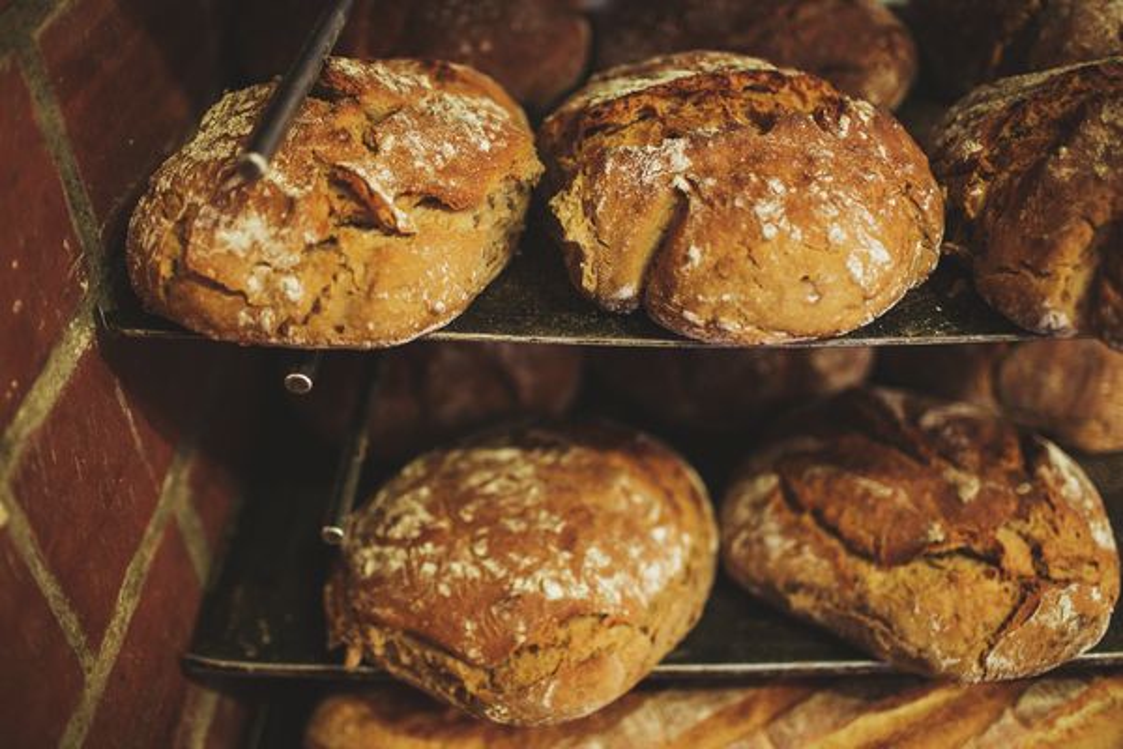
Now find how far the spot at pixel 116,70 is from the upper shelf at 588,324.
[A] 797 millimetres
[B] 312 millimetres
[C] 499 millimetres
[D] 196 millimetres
[B] 312 millimetres
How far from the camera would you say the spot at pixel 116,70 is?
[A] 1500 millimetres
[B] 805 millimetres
[B] 805 millimetres
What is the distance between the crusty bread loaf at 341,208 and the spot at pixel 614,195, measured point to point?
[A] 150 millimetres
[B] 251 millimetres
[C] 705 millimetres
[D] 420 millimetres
[A] 150 millimetres
